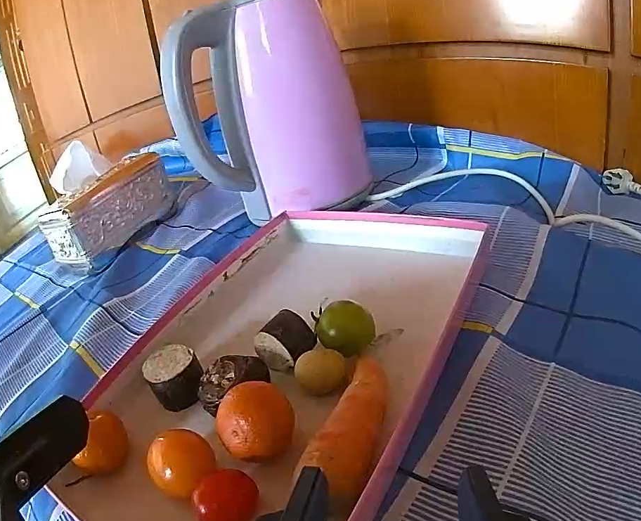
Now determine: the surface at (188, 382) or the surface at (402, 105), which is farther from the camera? surface at (402, 105)
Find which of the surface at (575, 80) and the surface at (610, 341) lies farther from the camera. surface at (575, 80)
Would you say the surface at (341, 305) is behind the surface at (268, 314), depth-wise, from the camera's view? No.
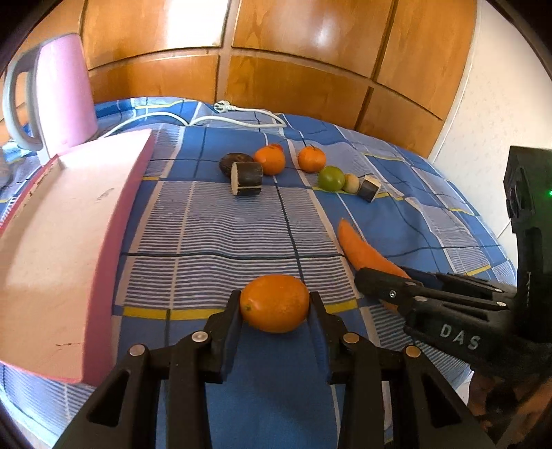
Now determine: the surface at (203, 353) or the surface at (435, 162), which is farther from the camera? surface at (435, 162)
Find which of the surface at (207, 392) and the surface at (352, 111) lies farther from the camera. surface at (352, 111)
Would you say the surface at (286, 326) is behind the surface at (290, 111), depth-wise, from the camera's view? No.
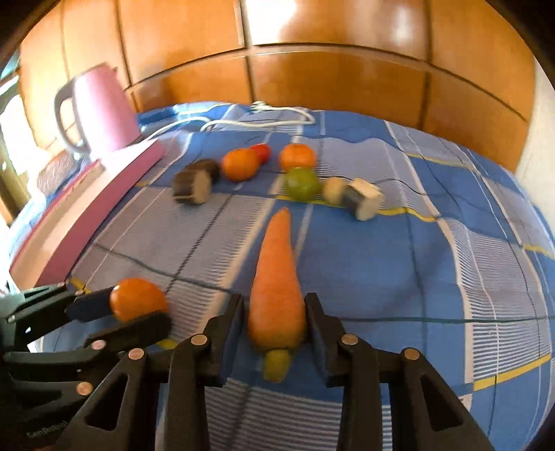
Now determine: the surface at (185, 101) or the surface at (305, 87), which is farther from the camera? surface at (185, 101)
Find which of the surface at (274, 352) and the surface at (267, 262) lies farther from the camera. surface at (267, 262)
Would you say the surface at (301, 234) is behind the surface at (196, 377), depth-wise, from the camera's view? Yes.
